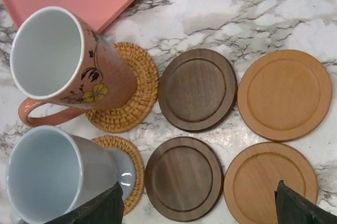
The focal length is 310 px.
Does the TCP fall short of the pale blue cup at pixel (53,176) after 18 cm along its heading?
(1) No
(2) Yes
(1) No
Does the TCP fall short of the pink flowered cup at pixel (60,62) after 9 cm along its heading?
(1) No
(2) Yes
(2) Yes
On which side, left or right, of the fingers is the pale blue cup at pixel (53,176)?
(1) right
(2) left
(2) left
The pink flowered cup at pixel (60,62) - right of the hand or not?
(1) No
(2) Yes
(1) No
